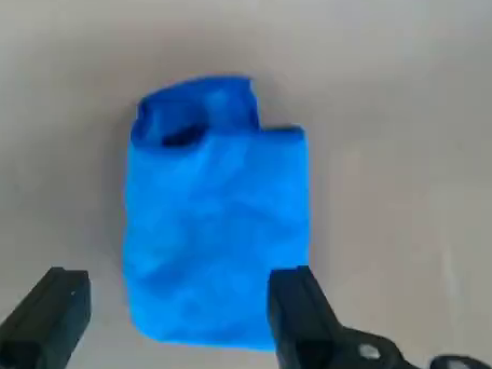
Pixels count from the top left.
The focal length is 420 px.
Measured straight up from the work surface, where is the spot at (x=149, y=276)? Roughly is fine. Its height is 4 centimetres.
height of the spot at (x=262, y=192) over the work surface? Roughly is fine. Its height is 3 centimetres.
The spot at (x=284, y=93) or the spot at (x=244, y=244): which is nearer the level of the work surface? The spot at (x=284, y=93) is lower.
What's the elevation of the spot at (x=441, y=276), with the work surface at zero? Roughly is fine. It's 0 centimetres up.
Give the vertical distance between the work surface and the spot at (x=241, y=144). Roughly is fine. It's 3 centimetres up.
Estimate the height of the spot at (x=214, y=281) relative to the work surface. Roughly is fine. Its height is 4 centimetres.
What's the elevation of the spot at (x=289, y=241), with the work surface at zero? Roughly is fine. It's 4 centimetres up.
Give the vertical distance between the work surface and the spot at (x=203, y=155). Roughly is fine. It's 4 centimetres up.
